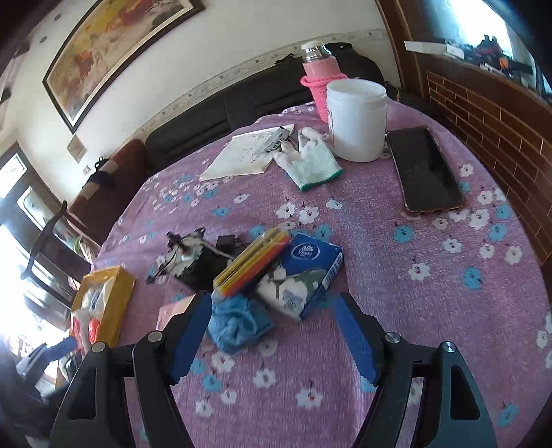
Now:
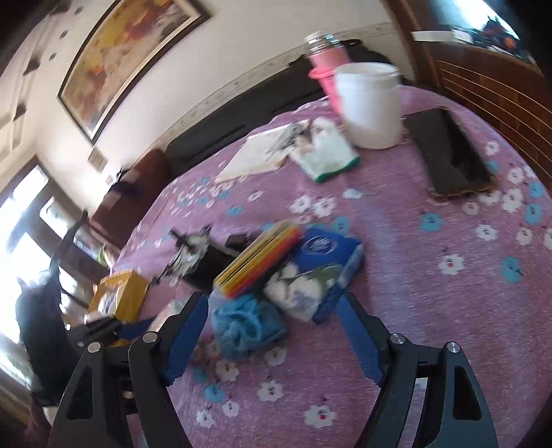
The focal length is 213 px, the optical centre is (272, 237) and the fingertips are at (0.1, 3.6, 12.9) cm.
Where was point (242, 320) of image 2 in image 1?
[238, 317]
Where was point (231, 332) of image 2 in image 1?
[230, 328]
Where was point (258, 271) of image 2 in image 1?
[253, 273]
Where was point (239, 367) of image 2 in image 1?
[234, 358]
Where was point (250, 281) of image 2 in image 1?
[245, 282]
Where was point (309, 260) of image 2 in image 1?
[297, 264]
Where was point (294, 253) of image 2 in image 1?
[283, 257]
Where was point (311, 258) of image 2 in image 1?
[299, 262]
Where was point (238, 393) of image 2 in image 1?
[235, 382]
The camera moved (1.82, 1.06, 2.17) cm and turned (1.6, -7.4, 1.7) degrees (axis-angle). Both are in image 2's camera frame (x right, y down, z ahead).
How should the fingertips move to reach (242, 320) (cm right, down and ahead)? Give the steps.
In image 1: (238, 317)
Lens distortion: small
With the camera's turn undone = (238, 317) rotated by (-1.6, 7.4, -1.7) degrees = (268, 323)
Shift in x = 268 − 242 = 26 px
Pixels from centre = 268 − 272 = -4 px
Depth = (focal length × move right − pixels from centre × move ahead) ÷ shift = (213 × 1.82 − (-4) × 2.17) ÷ 26 = (387.66 − (-8.68)) ÷ 26 = 396.34 ÷ 26 = 15.2 cm
Right of the camera ≈ -2.3 cm
Down from the camera ≈ 6.3 cm
Offset = (right, down, depth) − fingertips = (-2.3, 6.3, 15.2) − (0.1, 3.6, 12.9) = (-2.4, 2.7, 2.3) cm
If I closed now, would that point be between the fingertips? no
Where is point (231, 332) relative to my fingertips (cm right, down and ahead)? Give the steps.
In image 1: (230, 328)
Lens distortion: small
With the camera's turn undone = (230, 328) rotated by (-1.6, 7.4, -1.7) degrees = (260, 334)
Shift in x = 260 − 231 = 29 px
Pixels from centre = 260 − 272 = -12 px
Depth = (focal length × move right − pixels from centre × move ahead) ÷ shift = (213 × 1.82 − (-12) × 2.17) ÷ 29 = (387.66 − (-26.04)) ÷ 29 = 413.7 ÷ 29 = 14.3 cm
Right of the camera ≈ -3.0 cm
Down from the camera ≈ 7.0 cm
Offset = (right, down, depth) − fingertips = (-3.0, 7.0, 14.3) − (0.1, 3.6, 12.9) = (-3.1, 3.4, 1.4) cm
If I closed now, would that point be between the fingertips? no
